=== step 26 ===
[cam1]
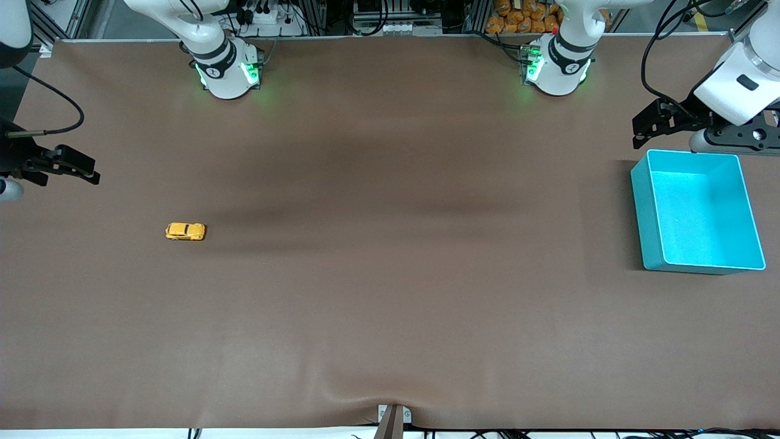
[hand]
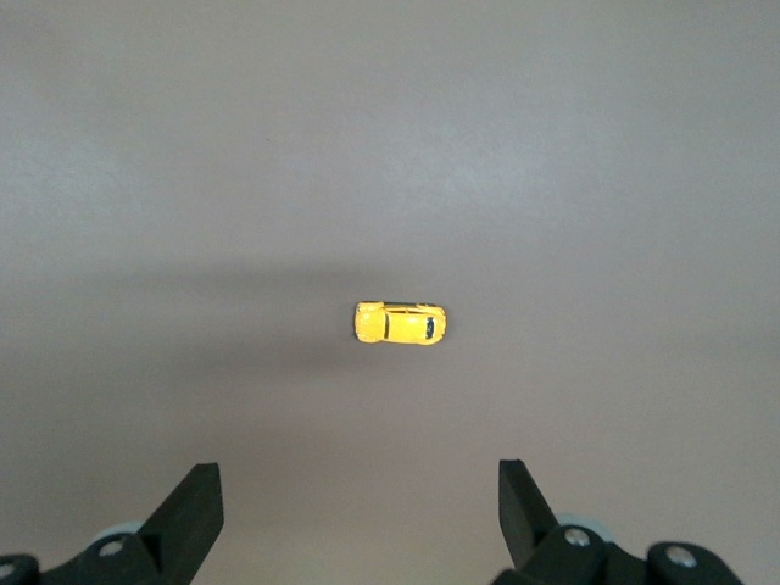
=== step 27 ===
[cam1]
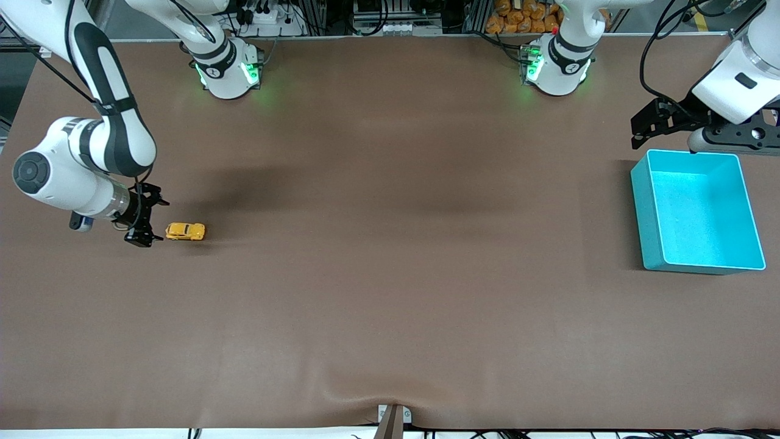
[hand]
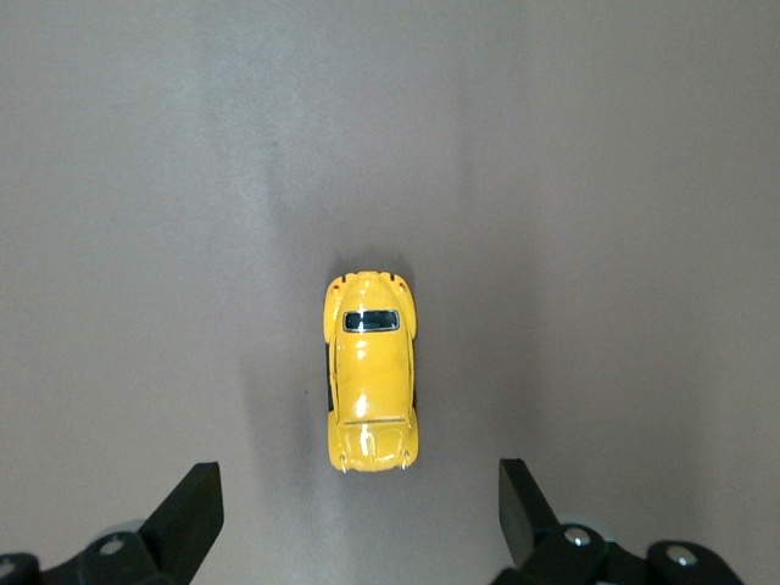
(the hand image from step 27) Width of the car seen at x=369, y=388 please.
That'd be about 1.6 inches.
